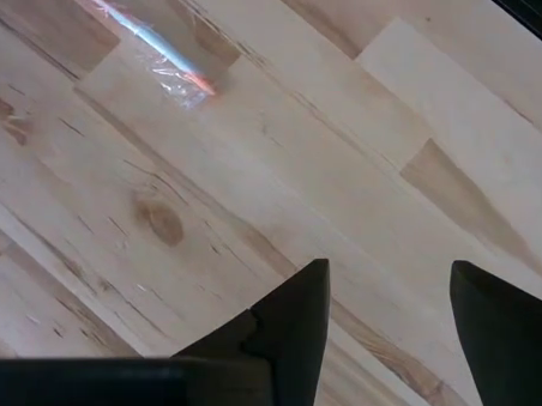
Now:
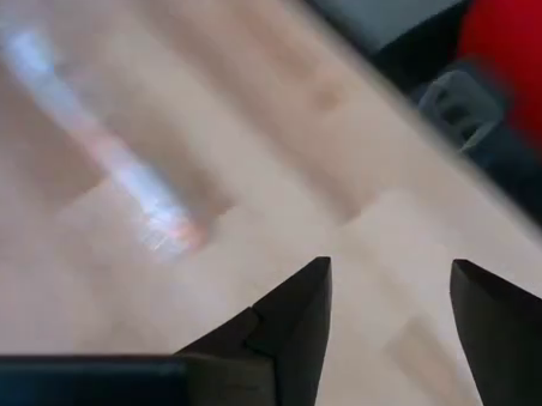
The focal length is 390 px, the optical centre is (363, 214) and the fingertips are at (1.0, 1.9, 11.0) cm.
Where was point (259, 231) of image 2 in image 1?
[269, 76]
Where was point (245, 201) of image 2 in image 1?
[249, 49]
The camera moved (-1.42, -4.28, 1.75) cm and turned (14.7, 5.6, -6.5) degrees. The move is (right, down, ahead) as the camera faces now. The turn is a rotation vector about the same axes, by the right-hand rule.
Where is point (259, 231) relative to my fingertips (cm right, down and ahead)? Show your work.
In image 1: (269, 76)
Lens distortion: small
Corrected for the turn = (269, 76) rotated by (-14.7, -5.6, 6.5) degrees = (245, 168)
Shift in y = 168 - 231 = -63 px
Pixels from centre = 168 - 214 = -46 px
Depth = (focal length * move down - pixels from centre * move ahead) / shift = (390 * (-4.28) - (-46) * 1.75) / (-63) = (-1669.2 - (-80.5)) / (-63) = -1588.7 / (-63) = 25.2 cm
Right of the camera = (x - centre x) * depth / focal length = (259 - 363) * 25.2 / 390 = -6.7 cm
Down from the camera = (y - centre y) * depth / focal length = (231 - 214) * 25.2 / 390 = 1.1 cm
From the fingertips = (right, down, depth) - fingertips = (-6.7, 1.1, 25.2) - (1.0, 1.9, 11.0) = (-7.7, -0.8, 14.2) cm
Between the fingers? no
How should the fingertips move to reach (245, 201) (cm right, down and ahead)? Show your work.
In image 1: (249, 49)
Lens distortion: small
Corrected for the turn = (249, 49) rotated by (-14.7, -5.6, 6.5) degrees = (230, 141)
Shift in y = 141 - 201 = -60 px
Pixels from centre = 141 - 214 = -73 px
Depth = (focal length * move down - pixels from centre * move ahead) / shift = (390 * (-4.28) - (-73) * 1.75) / (-60) = (-1669.2 - (-127.75)) / (-60) = -1541.45 / (-60) = 25.7 cm
Right of the camera = (x - centre x) * depth / focal length = (245 - 363) * 25.7 / 390 = -7.8 cm
Down from the camera = (y - centre y) * depth / focal length = (201 - 214) * 25.7 / 390 = -0.9 cm
From the fingertips = (right, down, depth) - fingertips = (-7.8, -0.9, 25.7) - (1.0, 1.9, 11.0) = (-8.8, -2.8, 14.7) cm
Between the fingers? no
